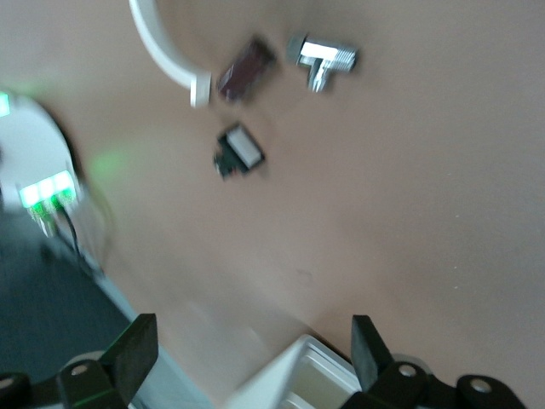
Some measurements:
Find the depth of the point at (434,313).
About 36.6 centimeters
The point at (327,335) farther than the point at (408,319) by?
About 8.4 centimeters
Quick check: how far is the point at (461,272) from the point at (434,313)?
About 6.7 centimeters
